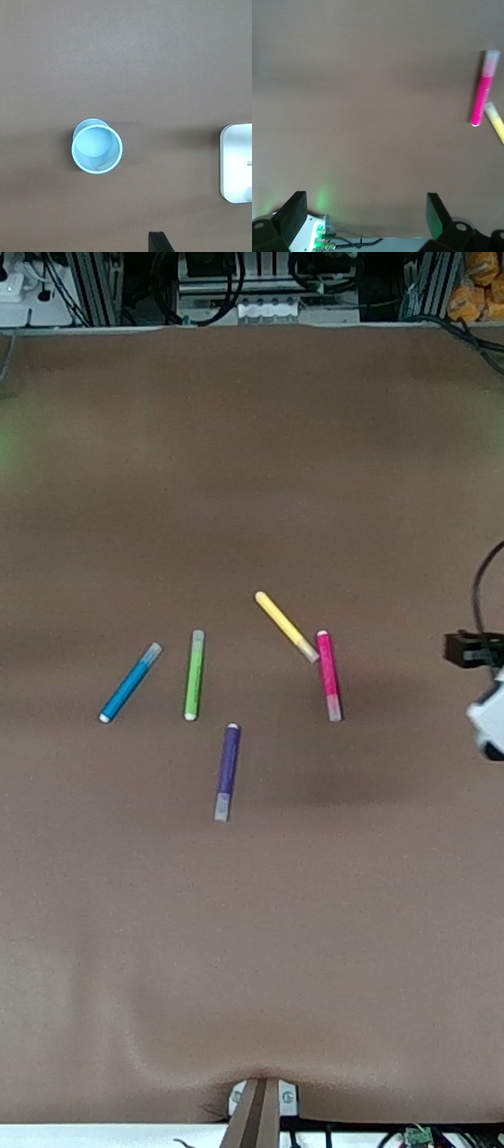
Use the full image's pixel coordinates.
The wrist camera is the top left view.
Input: How far is the light blue cup at (x=98, y=146) from where the picture was taken in centimeters?
Output: 63.9 cm
Input: Tell me the distance from the viewpoint to the surface at (x=113, y=110). Answer in centimeters.
Output: 64.1 cm
Input: Give the depth of the surface at (x=174, y=235) relative to the camera. Answer in centimeters.
Output: 70.3 cm
Input: Need depth of the surface at (x=32, y=31) from the camera. Answer in centimeters.
Output: 59.2 cm
Input: Please verify whether the lens is less than 30 cm from the surface at (x=181, y=122).
Output: Nope
Input: Distance of the surface at (x=39, y=227) from the lens in centimeters?
Output: 64.9 cm
